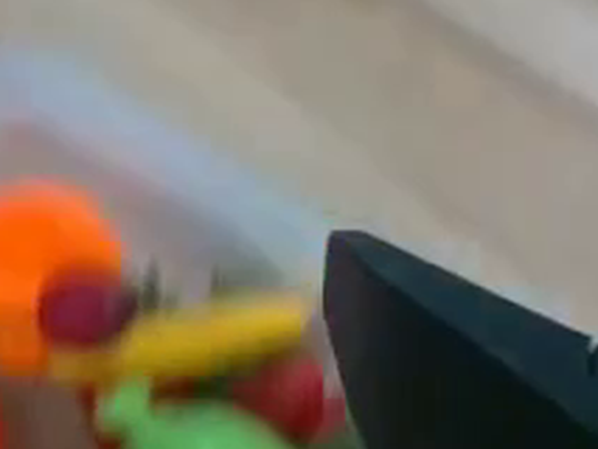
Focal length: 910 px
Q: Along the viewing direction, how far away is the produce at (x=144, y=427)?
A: I'd estimate 220 millimetres.
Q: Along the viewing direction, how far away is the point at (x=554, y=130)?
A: I'd estimate 300 millimetres.
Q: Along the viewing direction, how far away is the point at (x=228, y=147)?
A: I'd estimate 288 millimetres.
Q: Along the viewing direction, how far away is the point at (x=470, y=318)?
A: I'd estimate 89 millimetres.
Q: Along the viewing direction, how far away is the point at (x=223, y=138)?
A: I'd estimate 288 millimetres.
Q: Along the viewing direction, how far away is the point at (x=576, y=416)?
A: I'd estimate 73 millimetres.
